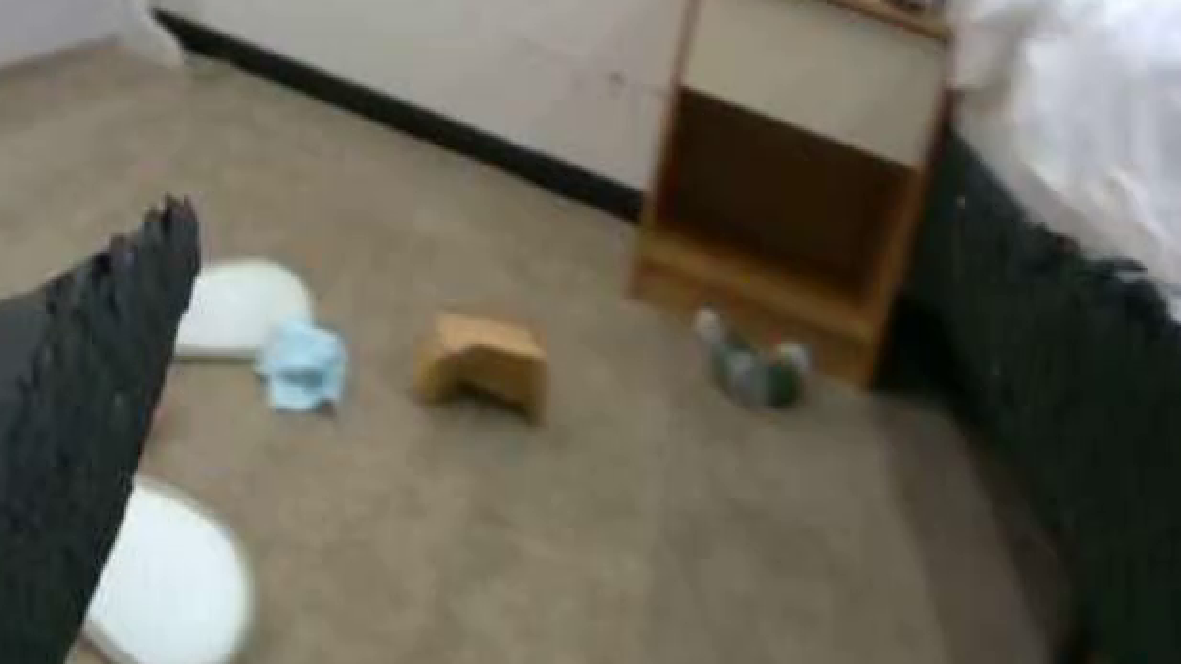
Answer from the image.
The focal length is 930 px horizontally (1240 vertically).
Operator: Edge to edge, how wide is the light-blue cloth? Use millimetres.
Robot: It measures about 98 millimetres.
Operator: From where this photo was taken, how far away is the light-blue cloth? Use millimetres.
Robot: 1049 millimetres.
